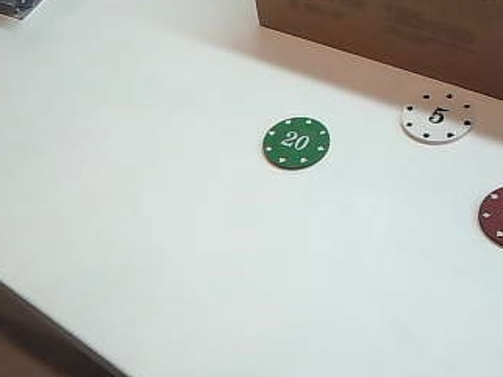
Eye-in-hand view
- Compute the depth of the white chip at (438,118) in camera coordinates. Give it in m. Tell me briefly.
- In this image, the depth of the white chip at (438,118) is roughly 0.40m.
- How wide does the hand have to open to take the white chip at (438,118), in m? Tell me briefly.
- Width-wise, the white chip at (438,118) comes in at 0.04m.
